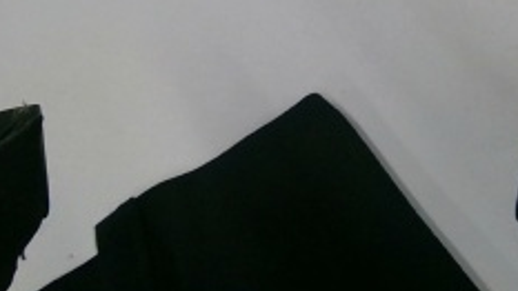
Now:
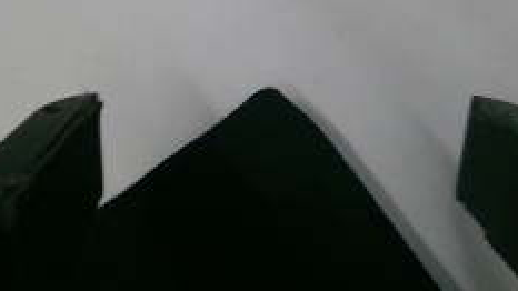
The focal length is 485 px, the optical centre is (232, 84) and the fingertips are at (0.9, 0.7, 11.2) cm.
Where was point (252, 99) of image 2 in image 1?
[300, 103]
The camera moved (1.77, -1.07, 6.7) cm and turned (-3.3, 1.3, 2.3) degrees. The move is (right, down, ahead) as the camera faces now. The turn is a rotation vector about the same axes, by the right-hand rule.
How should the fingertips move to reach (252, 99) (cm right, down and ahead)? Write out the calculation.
In image 1: (300, 103)
Lens distortion: small
With the camera's turn undone = (300, 103) rotated by (3.3, -1.3, -2.3) degrees = (289, 73)
Parallax in x = 289 − 252 = 37 px
Pixels from centre = 289 − 232 = 57 px
Depth = (focal length × move right − pixels from centre × move ahead) / parallax = (485 × 1.77 − 57 × 6.7) / 37 = (858.45 − 381.9) / 37 = 476.55 / 37 = 12.9 cm
Right of the camera = (x − centre x) × depth / focal length = (252 − 232) × 12.9 / 485 = 0.5 cm
Down from the camera = (y − centre y) × depth / focal length = (99 − 84) × 12.9 / 485 = 0.4 cm
Offset = (right, down, depth) − fingertips = (0.5, 0.4, 12.9) − (0.9, 0.7, 11.2) = (-0.4, -0.3, 1.7) cm
Would the fingertips close on that exact spot? no
